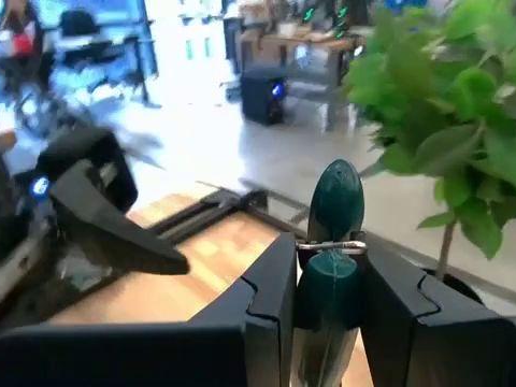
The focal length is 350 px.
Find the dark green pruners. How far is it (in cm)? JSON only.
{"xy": [334, 215], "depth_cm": 10.0}
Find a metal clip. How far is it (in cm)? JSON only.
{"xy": [331, 246], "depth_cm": 9.9}
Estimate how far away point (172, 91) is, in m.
4.57
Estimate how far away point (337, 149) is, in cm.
315.5
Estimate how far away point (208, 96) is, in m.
4.43
